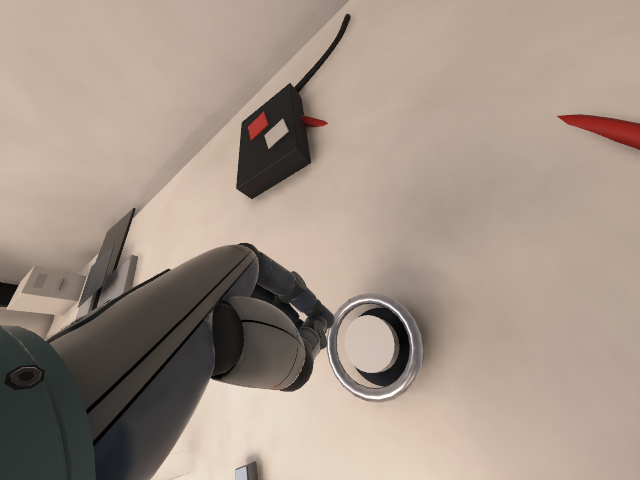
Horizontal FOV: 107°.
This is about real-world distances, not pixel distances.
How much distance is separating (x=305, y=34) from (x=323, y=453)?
1121 millimetres

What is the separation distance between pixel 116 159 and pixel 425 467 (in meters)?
1.30

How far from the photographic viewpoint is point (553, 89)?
303 mm

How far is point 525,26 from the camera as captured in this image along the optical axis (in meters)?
0.36

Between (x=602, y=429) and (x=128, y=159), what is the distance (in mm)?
1362

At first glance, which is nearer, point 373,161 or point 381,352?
point 381,352

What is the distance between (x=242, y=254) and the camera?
0.11 meters

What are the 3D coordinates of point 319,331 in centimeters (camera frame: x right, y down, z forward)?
(0.0, 5.5, 14.3)

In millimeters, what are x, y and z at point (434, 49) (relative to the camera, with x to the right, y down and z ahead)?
(214, -356, 446)

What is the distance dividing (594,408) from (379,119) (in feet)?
1.51

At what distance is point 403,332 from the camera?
0.26m

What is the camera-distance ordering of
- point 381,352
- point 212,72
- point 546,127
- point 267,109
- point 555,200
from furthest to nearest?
point 212,72
point 267,109
point 546,127
point 555,200
point 381,352

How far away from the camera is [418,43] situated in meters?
0.48

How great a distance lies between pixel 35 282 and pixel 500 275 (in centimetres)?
151.7

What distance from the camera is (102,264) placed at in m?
0.87

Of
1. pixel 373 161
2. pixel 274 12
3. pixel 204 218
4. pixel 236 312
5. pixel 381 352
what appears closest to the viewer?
pixel 236 312

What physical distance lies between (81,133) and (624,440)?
139.6cm

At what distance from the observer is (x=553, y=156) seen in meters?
0.28

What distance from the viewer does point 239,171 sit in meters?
0.58

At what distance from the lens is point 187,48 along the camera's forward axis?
776 millimetres

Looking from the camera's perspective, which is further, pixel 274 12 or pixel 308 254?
pixel 274 12

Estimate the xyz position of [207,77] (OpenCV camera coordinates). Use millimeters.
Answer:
(-399, -577, 849)

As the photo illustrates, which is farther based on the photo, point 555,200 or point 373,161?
point 373,161
